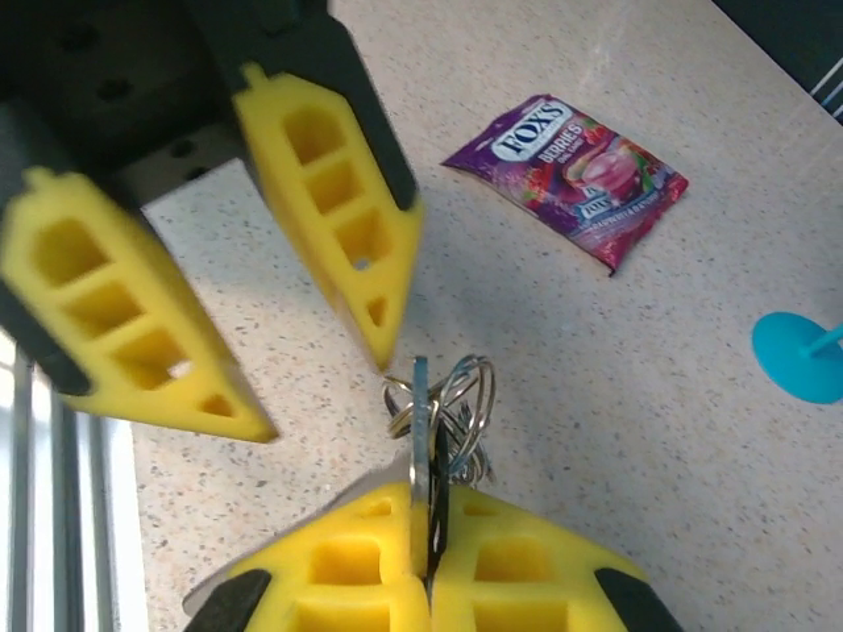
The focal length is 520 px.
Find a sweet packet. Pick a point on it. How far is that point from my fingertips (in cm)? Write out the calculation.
Where the fingertips would meet: at (431, 512), depth ≈ 9.3 cm
Sweet packet: at (557, 163), depth ≈ 41.1 cm
Forward = object depth - fingertip depth = 41.1 - 9.3 = 31.8 cm
Right of the fingertips ≈ 10.6 cm
Down from the fingertips ≈ -16.0 cm
Total distance = √(forward² + right² + down²) = √(31.8² + 10.6² + (-16.0)²) = 37.1 cm
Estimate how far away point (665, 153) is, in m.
0.48
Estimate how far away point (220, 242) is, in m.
0.36
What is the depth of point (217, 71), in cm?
9.6
